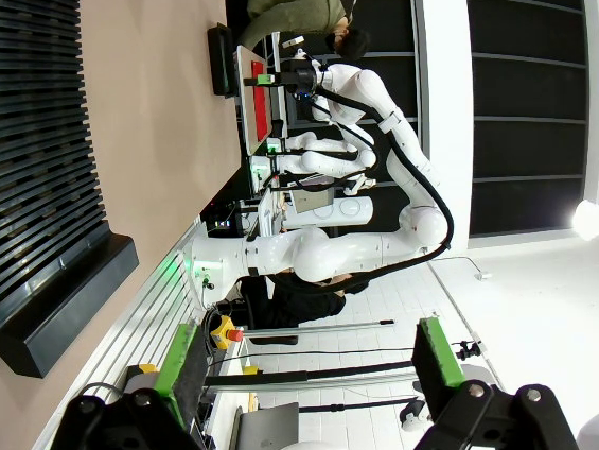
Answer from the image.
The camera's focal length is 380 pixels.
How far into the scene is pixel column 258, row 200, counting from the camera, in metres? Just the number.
2.22
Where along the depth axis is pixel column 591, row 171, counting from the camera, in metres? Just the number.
4.83
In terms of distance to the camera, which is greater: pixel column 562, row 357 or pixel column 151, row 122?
pixel column 562, row 357
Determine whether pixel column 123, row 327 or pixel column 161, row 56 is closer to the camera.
pixel column 161, row 56
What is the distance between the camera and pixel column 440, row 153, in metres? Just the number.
4.79
